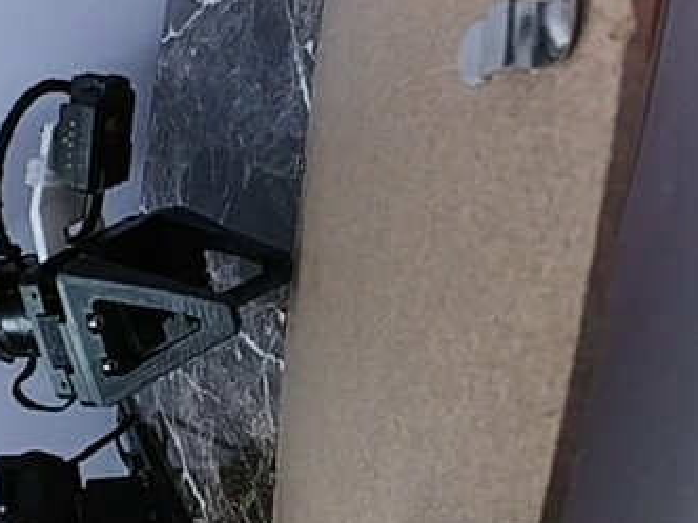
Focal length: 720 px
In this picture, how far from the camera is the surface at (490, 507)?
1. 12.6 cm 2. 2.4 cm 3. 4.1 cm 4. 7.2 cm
4. 7.2 cm
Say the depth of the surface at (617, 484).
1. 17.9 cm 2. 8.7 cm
1. 17.9 cm
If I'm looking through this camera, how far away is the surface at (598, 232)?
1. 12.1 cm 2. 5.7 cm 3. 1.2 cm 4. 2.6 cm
2. 5.7 cm
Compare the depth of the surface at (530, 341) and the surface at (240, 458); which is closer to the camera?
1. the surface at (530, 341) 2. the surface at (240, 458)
1. the surface at (530, 341)
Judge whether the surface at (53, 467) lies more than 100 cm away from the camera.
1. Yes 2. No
2. No
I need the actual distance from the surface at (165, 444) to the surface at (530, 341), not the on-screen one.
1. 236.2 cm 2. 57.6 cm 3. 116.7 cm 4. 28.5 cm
2. 57.6 cm
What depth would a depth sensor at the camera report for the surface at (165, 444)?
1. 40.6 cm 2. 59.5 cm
2. 59.5 cm
